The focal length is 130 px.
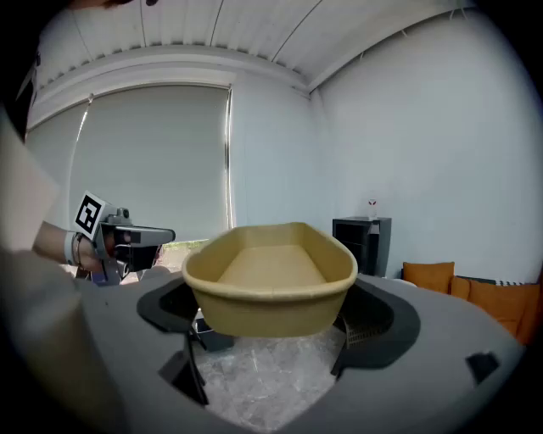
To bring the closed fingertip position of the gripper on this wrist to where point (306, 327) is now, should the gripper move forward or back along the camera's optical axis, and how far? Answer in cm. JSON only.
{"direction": "back", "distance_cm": 5.4}

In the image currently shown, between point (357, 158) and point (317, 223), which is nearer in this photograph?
point (357, 158)

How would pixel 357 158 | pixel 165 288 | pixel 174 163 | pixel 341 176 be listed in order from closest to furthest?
pixel 165 288, pixel 174 163, pixel 357 158, pixel 341 176

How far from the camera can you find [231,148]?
0.95 metres

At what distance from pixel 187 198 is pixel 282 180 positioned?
851 mm

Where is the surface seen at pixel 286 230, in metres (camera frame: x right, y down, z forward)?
(0.017, 0.019, 0.157)

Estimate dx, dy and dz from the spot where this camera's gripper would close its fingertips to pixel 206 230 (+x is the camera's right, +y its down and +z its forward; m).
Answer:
(-0.567, 0.091, 0.934)

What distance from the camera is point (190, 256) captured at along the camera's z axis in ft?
0.24

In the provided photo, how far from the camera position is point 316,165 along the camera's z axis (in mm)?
1349

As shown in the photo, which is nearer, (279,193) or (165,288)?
(165,288)

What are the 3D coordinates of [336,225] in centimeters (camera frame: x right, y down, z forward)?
(52.4, 8.7, 98.8)

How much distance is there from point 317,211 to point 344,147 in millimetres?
750

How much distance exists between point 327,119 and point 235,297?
180.3cm

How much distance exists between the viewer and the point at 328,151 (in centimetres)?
129.1

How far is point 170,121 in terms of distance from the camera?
824mm

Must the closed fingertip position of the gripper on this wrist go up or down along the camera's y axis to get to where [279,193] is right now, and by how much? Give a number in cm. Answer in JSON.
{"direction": "up", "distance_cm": 24.3}

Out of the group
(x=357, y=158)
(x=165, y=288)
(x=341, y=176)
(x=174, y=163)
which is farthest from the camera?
(x=341, y=176)

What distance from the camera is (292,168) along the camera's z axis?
1209 millimetres

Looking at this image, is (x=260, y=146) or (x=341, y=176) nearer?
(x=260, y=146)

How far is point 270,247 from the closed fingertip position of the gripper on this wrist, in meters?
0.05

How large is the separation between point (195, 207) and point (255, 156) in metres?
0.67

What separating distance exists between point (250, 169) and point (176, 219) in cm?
75.2

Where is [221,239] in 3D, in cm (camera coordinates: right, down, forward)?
(-4.7, 2.3, 11.3)

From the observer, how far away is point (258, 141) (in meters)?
1.04

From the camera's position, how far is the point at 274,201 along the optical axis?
1.13 meters

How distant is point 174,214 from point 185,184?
0.872 ft

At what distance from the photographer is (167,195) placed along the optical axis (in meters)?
0.88
